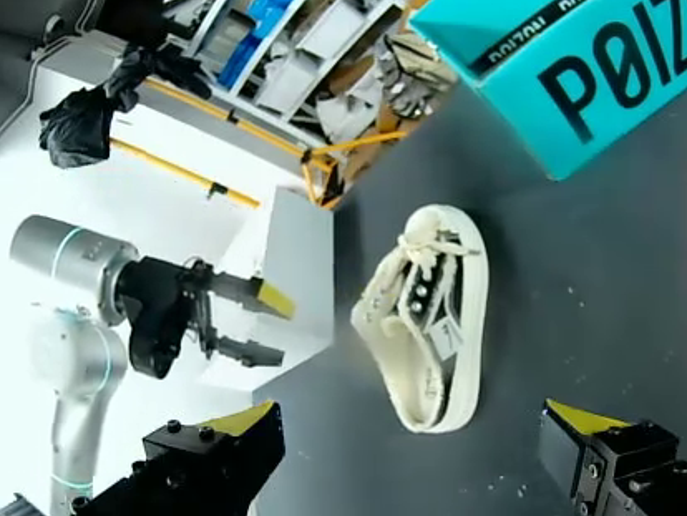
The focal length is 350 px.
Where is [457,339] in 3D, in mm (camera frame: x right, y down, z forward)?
(108, 78, 319)

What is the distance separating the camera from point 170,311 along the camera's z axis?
0.302m

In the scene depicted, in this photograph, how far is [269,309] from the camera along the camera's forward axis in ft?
1.025

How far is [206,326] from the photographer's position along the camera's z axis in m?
0.354

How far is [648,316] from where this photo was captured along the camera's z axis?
20.0cm

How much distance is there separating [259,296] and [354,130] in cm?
244.2

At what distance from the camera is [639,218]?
22.9 centimetres

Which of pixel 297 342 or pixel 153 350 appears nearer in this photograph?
pixel 153 350

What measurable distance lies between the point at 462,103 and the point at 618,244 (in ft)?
1.186

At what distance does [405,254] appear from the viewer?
1.218 feet

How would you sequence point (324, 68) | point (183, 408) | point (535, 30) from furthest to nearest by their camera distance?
point (324, 68) > point (183, 408) > point (535, 30)

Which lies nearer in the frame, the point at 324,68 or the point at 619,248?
the point at 619,248

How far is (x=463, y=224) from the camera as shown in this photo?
377 mm

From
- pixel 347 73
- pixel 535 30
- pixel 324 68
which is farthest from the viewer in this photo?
pixel 347 73

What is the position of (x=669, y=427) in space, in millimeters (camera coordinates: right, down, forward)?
(236, 125, 151)

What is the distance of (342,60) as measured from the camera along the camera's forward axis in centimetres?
234.1

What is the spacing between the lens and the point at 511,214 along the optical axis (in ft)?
1.173

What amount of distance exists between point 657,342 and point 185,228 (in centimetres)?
213.0

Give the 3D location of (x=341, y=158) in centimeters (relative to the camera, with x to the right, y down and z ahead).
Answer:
(-3.6, -73.3, 253.0)

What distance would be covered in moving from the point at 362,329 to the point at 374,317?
0.058ft

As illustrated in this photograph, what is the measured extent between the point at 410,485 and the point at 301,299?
1.092 feet

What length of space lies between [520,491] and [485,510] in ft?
0.146

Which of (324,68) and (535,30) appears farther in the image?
(324,68)
